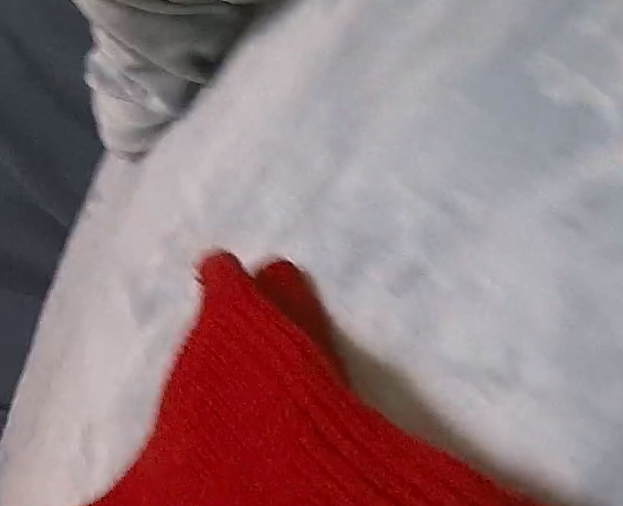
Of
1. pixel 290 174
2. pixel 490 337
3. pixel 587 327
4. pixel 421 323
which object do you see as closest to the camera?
pixel 587 327

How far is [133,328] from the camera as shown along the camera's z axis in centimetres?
55.2

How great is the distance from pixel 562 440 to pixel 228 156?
15.93 inches

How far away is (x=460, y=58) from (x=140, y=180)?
0.649 m

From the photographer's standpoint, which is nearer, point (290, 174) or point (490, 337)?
point (490, 337)

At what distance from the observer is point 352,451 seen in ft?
0.546

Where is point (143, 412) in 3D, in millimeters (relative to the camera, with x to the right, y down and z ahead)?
(-124, 111, 437)

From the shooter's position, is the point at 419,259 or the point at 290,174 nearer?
the point at 419,259

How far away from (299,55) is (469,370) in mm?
344

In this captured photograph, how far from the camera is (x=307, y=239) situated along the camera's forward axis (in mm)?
321

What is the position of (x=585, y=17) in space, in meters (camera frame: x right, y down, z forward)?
(0.098, -0.094, 0.210)

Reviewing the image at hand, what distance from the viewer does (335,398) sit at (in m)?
0.184

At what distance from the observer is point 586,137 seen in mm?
186

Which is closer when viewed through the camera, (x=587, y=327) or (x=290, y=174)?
(x=587, y=327)

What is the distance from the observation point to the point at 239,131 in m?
0.513

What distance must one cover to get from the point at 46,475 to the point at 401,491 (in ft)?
2.313

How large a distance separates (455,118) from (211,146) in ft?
1.156

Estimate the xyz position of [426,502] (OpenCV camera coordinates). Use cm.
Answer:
(2.7, 6.0, 14.2)

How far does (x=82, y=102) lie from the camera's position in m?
1.237

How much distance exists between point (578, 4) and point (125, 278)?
21.57 inches

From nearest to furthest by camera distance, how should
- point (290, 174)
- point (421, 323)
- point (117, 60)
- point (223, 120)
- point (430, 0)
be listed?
point (421, 323)
point (430, 0)
point (290, 174)
point (223, 120)
point (117, 60)

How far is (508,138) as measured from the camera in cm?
21.9

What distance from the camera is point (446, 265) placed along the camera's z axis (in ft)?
0.717
